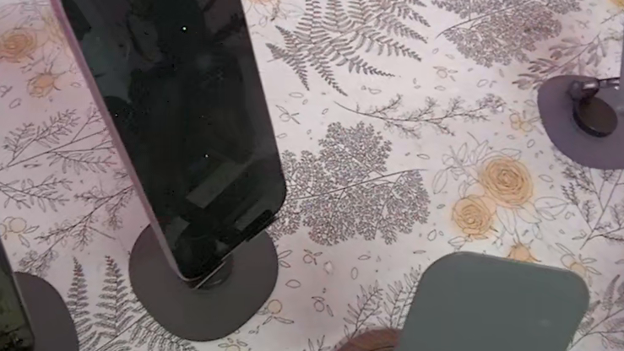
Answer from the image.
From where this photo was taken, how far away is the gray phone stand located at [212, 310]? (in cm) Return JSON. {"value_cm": 33}
